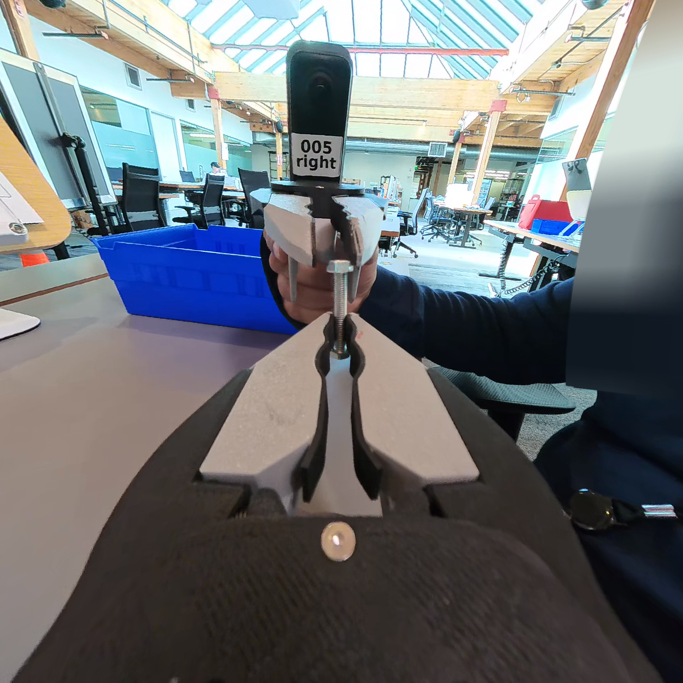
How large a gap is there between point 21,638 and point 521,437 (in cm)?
155.8

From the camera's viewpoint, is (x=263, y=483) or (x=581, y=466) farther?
(x=581, y=466)

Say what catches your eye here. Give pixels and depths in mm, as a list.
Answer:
- blue bin (185,273): 356 mm
- hex nut (340,266): 117 mm
- grey table (111,388): 266 mm

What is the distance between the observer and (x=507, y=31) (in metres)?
4.897

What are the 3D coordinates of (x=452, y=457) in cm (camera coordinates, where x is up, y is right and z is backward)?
(-2.8, 2.6, -6.8)

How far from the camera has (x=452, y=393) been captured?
8.6cm

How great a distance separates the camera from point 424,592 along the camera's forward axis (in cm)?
4.4

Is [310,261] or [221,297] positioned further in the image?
[221,297]

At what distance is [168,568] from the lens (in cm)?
4.6

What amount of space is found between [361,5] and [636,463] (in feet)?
24.847

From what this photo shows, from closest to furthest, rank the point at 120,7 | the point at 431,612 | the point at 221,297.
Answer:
1. the point at 431,612
2. the point at 221,297
3. the point at 120,7

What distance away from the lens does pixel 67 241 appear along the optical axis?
3543mm

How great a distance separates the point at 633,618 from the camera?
0.561ft

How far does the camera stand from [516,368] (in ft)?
1.138

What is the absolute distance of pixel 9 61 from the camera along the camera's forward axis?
2.006 feet

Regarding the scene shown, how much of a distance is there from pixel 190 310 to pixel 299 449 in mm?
377

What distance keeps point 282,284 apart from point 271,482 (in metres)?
0.187

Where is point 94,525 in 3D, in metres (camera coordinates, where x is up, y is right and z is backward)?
(-0.104, -0.140, -0.162)
